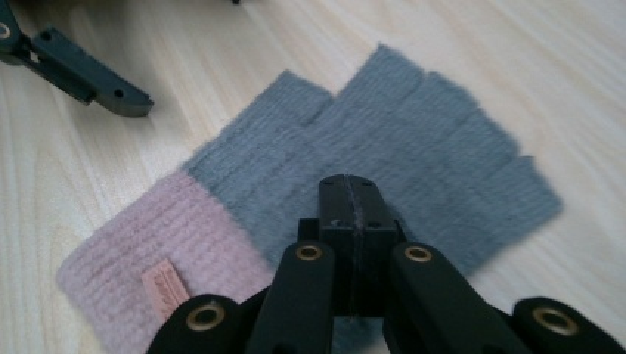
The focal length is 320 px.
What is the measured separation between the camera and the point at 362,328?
0.287ft

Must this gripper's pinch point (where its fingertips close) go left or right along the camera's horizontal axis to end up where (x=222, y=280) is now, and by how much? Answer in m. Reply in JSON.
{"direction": "left", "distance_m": 0.041}

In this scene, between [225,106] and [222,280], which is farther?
[225,106]

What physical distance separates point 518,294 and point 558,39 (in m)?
0.122

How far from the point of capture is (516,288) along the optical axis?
10.7 cm

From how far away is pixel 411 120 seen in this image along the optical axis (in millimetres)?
136

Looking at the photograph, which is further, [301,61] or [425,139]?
[301,61]

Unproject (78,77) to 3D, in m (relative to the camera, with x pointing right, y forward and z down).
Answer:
(-0.092, 0.125, -0.039)

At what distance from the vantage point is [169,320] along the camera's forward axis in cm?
5.7

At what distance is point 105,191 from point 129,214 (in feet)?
0.054

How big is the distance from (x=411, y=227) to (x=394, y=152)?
3.1cm

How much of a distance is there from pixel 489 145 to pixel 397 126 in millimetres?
37

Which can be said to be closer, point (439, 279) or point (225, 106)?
point (439, 279)

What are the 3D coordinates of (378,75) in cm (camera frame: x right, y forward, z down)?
(3.0, 14.7, -4.6)

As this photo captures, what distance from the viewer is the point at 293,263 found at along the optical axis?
0.223ft

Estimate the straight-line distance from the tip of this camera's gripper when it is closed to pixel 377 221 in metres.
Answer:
0.035

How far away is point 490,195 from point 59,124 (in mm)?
188

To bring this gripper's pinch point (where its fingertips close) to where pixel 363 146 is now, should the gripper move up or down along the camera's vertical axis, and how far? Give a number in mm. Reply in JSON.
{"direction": "up", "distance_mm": 19}

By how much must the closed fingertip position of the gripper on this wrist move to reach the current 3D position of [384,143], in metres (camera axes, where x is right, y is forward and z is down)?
(0.021, 0.020, -0.020)

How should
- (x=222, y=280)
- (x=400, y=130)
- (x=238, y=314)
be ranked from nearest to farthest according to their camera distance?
(x=238, y=314)
(x=222, y=280)
(x=400, y=130)

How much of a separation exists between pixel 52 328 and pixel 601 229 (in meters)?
0.196

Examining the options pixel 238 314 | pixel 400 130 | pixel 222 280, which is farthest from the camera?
pixel 400 130

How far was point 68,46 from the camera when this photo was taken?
124 millimetres

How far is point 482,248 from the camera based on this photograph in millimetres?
113

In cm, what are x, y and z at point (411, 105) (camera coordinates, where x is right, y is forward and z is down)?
(4.3, 13.9, -3.1)

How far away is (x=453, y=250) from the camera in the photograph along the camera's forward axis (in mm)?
113

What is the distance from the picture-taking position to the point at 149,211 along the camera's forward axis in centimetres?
12.6
